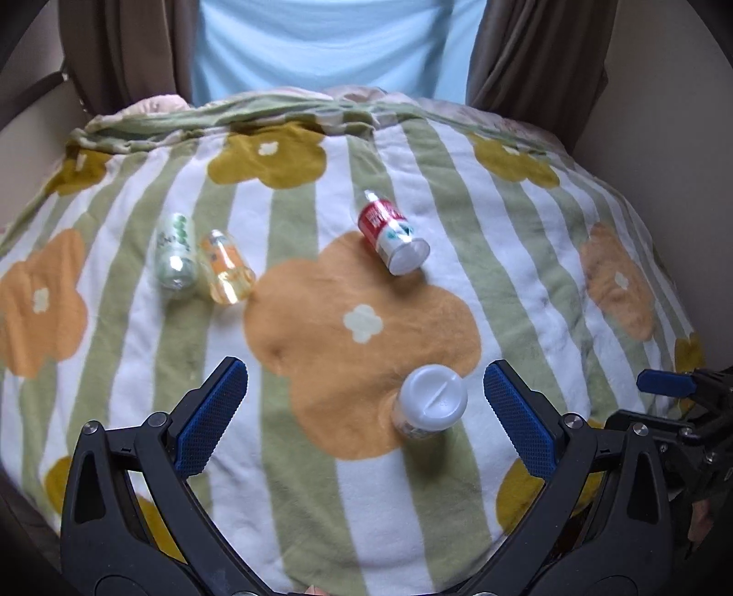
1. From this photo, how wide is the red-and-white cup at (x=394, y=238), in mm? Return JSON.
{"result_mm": 61}
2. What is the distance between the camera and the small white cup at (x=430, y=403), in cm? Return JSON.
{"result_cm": 22.9}
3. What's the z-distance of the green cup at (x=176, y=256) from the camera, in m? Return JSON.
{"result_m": 0.315}
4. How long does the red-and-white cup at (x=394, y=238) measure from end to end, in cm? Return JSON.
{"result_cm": 11.8}
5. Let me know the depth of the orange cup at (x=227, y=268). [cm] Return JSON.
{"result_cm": 32.6}
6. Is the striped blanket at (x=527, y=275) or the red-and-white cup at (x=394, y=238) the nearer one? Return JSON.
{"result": "red-and-white cup"}
